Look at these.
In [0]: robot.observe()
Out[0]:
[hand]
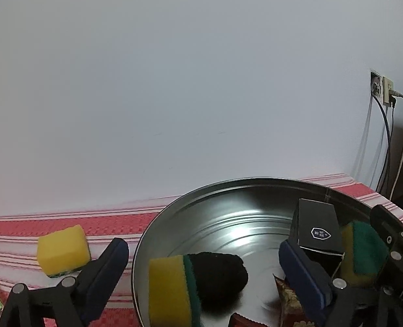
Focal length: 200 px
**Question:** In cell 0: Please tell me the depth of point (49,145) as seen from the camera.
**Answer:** Approx. 28.5 centimeters

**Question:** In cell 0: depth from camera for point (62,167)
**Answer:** Approx. 30.4 centimeters

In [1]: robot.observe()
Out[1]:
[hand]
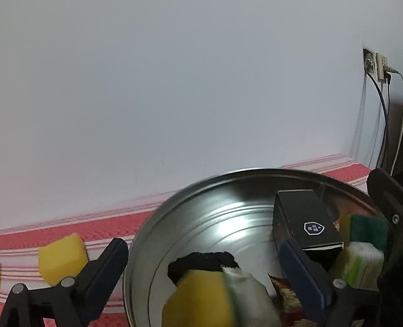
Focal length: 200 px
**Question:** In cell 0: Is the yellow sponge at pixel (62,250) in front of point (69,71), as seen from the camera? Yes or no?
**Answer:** Yes

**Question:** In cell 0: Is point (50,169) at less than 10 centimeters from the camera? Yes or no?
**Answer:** No

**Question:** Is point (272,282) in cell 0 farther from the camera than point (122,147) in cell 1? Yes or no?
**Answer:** No

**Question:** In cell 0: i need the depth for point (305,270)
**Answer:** Approx. 7.2 centimeters

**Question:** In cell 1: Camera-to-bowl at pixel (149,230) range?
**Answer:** Approx. 17.3 centimeters

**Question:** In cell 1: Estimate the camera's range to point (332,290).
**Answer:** Approx. 5.8 centimeters

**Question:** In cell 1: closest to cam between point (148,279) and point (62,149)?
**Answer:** Point (148,279)

